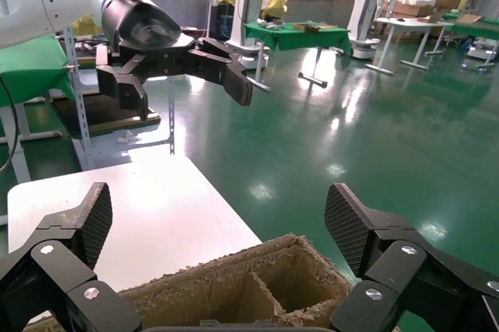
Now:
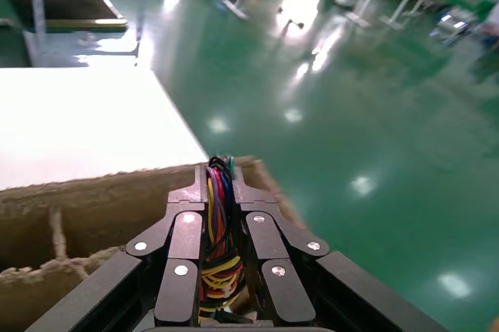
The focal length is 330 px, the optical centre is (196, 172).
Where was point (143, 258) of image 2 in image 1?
on the gripper
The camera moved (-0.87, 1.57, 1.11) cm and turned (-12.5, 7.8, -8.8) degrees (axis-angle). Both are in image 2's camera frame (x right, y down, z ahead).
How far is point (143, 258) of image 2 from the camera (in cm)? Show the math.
In image 1: it moves with the camera, so can't triangulate
Depth: about 9.5 cm
